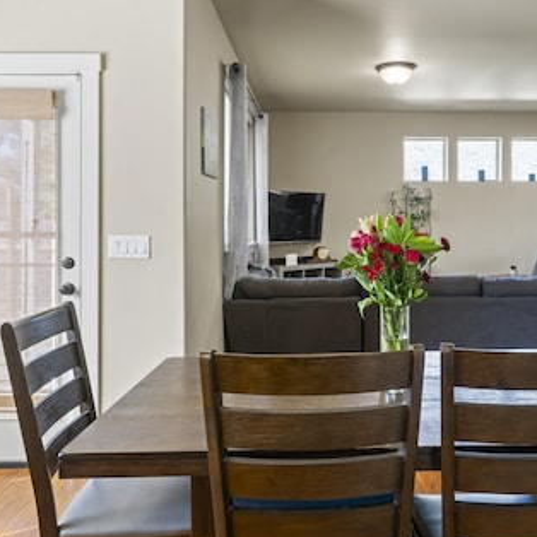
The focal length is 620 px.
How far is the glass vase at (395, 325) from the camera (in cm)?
184.1
